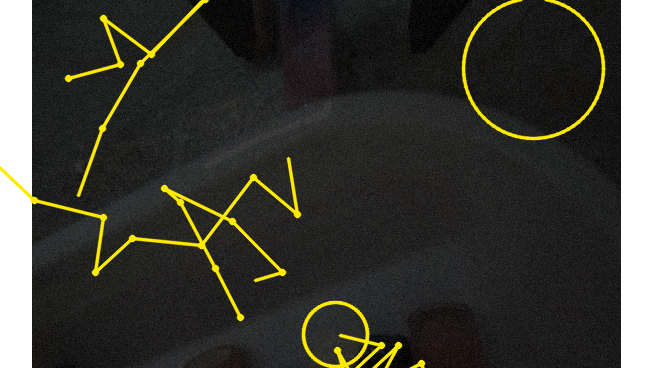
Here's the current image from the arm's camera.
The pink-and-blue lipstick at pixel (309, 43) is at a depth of 100 mm.
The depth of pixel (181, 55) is 133 mm.
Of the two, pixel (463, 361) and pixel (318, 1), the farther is pixel (318, 1).
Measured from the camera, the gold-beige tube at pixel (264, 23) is 113 mm away.
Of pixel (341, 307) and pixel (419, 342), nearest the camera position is pixel (419, 342).
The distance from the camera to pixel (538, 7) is 102 mm.
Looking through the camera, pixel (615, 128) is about 93 mm away.
